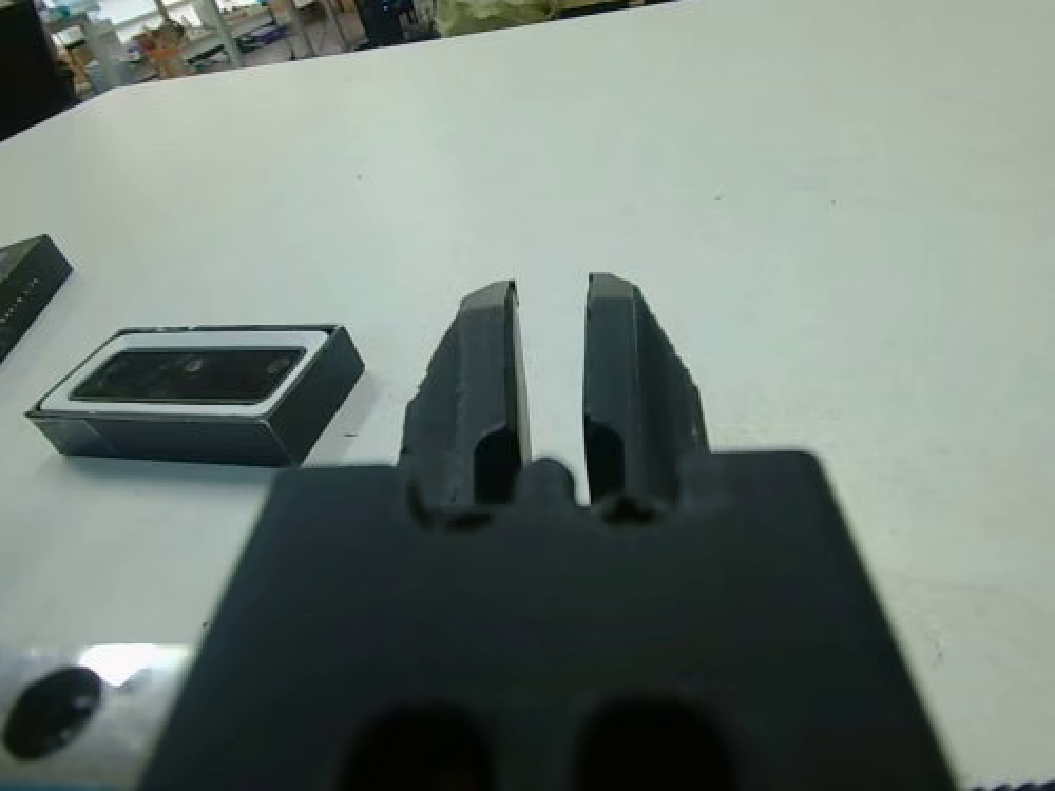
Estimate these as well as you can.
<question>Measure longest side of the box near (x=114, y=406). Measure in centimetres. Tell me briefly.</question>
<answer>Looks like 11.2 cm.</answer>
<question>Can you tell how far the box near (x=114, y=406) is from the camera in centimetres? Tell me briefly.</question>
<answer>Close to 21.3 cm.</answer>
